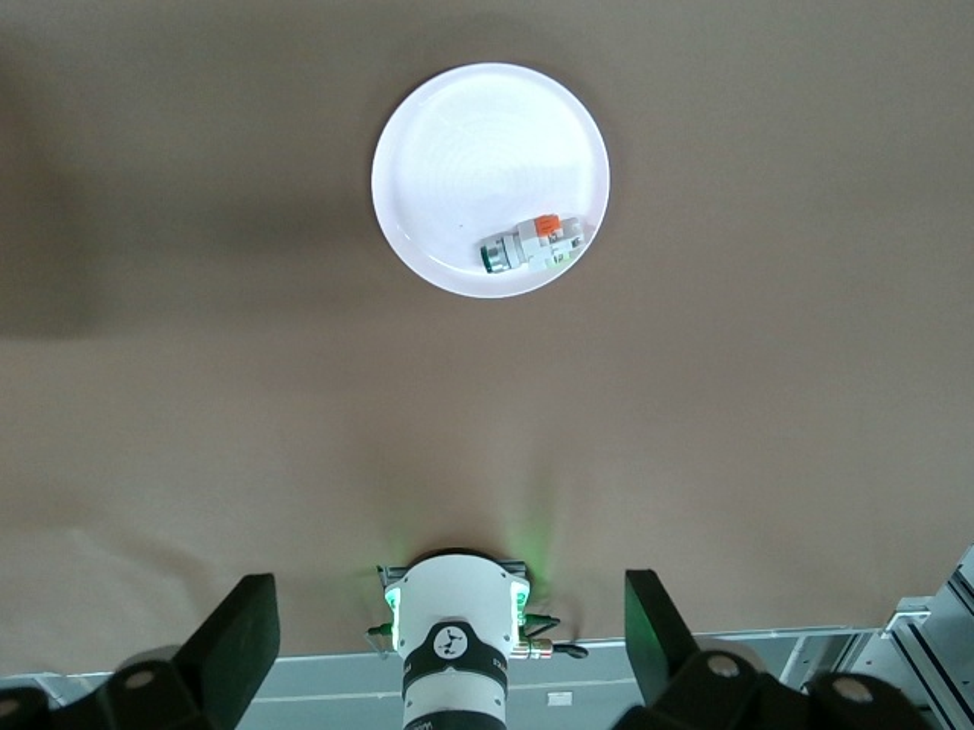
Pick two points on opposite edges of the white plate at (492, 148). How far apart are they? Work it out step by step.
True span ≈ 18.6 cm
Edge pixels: (372, 180), (609, 180)
Span in the image = 609 − 372 = 237 px
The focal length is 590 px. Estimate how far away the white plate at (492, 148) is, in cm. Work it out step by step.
Depth = focal length × true span ÷ span in the image = 590 × 18.6 ÷ 237 = 46.3 cm
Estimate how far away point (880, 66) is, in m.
0.431
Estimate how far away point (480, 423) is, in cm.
62.2
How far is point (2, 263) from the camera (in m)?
0.502
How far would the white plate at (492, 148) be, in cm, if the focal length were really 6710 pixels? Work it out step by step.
Depth = focal length × true span ÷ span in the image = 6710 × 18.6 ÷ 237 = 526.6 cm
